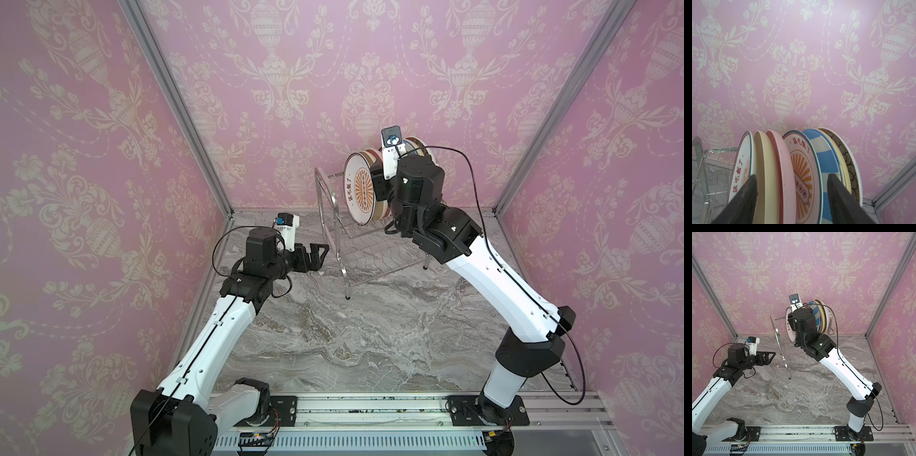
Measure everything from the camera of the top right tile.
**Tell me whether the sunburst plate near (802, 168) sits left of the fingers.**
Nope.

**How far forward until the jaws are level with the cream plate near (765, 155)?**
7.0 centimeters.

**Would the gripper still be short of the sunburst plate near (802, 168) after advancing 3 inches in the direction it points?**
Yep.

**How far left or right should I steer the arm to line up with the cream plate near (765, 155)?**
Left 3.8 centimeters.

